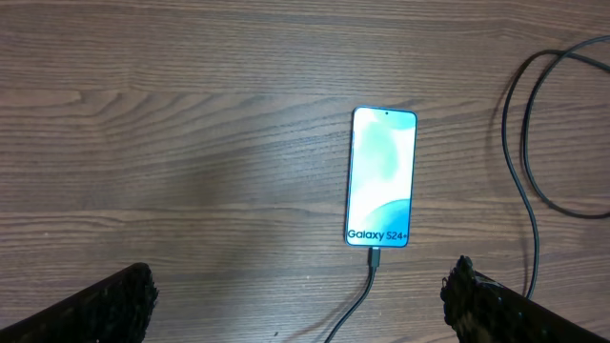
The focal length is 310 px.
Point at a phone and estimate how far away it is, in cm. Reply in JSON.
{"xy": [379, 190], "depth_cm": 35.2}
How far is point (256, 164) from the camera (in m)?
0.340
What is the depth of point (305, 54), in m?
0.348
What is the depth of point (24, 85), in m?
0.308
